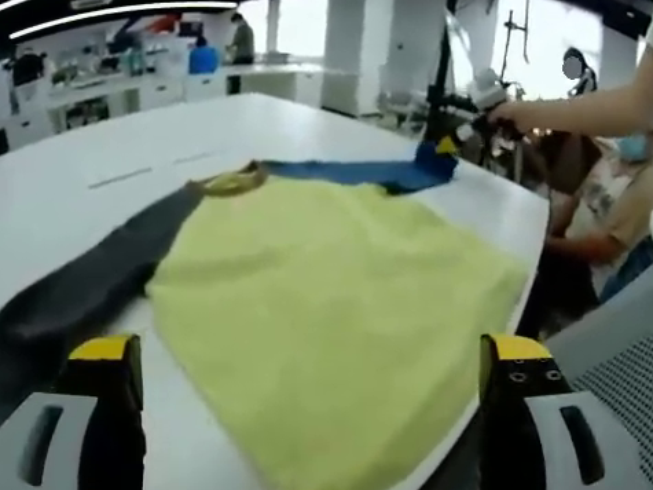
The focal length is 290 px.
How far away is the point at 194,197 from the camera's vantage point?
36.4 cm

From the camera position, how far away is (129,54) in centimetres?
343.2

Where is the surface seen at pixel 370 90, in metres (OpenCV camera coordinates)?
(0.666, -2.211, 3.768)

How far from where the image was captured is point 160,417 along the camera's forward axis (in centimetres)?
14.9

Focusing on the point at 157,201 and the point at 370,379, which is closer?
the point at 370,379

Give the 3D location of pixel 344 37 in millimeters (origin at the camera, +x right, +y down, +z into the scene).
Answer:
(302, -2938, 3421)

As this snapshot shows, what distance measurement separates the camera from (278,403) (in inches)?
6.84

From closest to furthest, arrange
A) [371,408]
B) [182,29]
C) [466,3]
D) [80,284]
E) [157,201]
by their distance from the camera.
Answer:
[371,408] → [80,284] → [157,201] → [466,3] → [182,29]

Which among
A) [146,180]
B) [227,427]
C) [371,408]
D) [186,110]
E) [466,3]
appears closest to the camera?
[227,427]

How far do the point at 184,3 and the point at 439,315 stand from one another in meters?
6.88

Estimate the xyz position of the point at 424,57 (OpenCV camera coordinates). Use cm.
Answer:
(159.8, -289.3, 372.3)

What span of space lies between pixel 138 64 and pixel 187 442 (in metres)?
5.66

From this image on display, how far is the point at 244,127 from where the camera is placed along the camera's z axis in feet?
2.19

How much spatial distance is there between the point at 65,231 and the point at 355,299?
1.233 feet

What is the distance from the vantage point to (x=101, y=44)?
10.698ft

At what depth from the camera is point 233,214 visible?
345 mm

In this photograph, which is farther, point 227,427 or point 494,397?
point 227,427

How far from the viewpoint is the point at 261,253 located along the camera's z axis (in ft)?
0.96

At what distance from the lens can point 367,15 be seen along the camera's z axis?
3.08m

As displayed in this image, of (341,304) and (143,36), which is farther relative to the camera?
(143,36)

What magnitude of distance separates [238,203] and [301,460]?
0.31 metres

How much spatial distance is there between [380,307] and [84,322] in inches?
10.17

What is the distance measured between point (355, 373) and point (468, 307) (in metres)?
0.14
